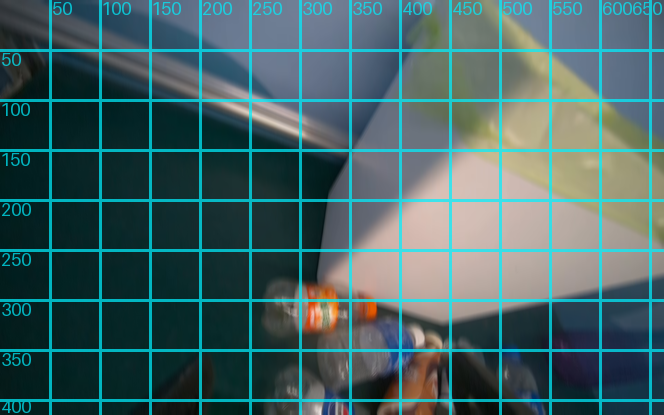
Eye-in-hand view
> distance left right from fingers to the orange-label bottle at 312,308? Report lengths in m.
left 0.017 m
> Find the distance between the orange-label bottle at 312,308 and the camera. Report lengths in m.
about 0.275 m
